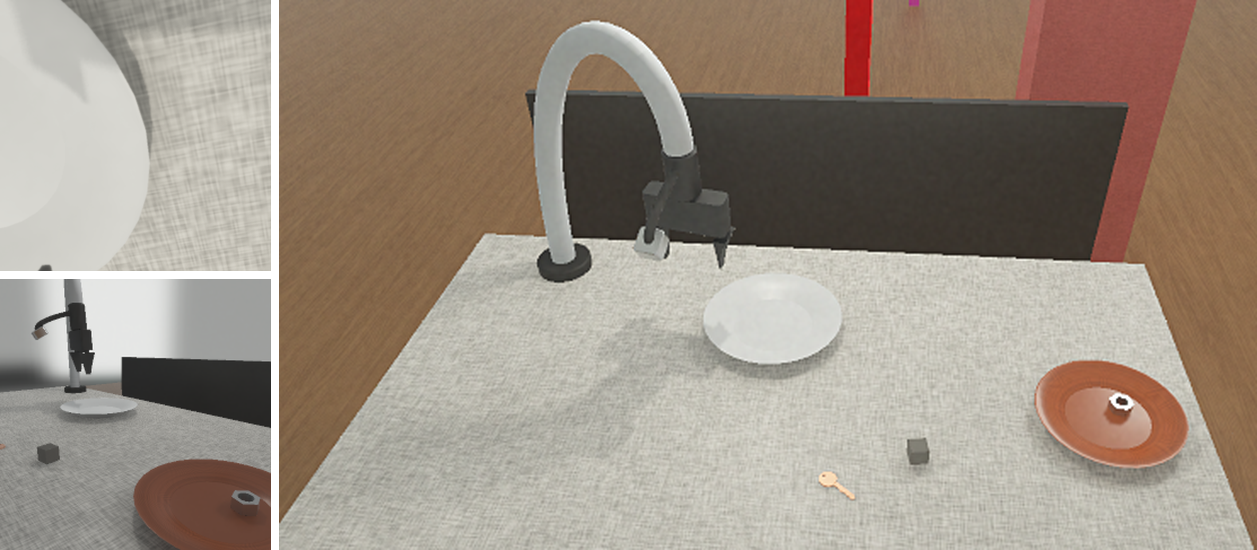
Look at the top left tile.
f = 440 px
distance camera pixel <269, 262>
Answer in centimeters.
27 centimeters
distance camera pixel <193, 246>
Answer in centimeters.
27 centimeters
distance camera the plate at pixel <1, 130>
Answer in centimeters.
23 centimeters
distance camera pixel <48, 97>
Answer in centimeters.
22 centimeters
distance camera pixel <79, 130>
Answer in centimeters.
22 centimeters
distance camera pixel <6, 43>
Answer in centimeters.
20 centimeters
